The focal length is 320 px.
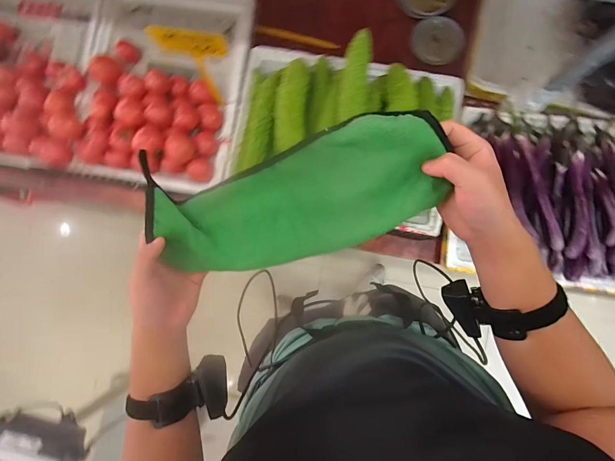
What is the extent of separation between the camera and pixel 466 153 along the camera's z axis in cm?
30.3

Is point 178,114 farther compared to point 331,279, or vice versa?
point 331,279

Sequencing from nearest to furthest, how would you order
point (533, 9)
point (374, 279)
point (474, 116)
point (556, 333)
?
point (556, 333), point (474, 116), point (533, 9), point (374, 279)

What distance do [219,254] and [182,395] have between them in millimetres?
165

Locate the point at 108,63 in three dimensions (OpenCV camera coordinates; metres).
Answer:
(-0.575, -0.484, 0.914)

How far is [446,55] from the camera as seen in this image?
0.944 meters

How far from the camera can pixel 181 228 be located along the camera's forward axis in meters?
0.366

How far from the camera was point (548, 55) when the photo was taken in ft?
3.026

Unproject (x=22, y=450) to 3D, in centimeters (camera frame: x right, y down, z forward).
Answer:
(-62.0, 47.8, 68.7)

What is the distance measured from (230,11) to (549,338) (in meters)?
1.055

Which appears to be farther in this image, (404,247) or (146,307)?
(404,247)

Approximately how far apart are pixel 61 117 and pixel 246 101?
0.506m

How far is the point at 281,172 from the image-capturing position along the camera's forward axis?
14.76 inches

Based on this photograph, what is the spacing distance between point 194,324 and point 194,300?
94.0cm

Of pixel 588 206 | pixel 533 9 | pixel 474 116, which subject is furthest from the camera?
pixel 533 9

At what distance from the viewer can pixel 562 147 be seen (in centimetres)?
78.3

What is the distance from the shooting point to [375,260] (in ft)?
4.719

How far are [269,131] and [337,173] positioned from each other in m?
0.507

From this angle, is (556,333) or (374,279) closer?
(556,333)

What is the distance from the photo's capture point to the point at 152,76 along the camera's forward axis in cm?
84.1

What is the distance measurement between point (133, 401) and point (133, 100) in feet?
2.621

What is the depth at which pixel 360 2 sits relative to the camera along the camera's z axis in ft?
3.075

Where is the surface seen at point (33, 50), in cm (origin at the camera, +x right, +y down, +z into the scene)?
(-80.5, -53.0, 93.0)
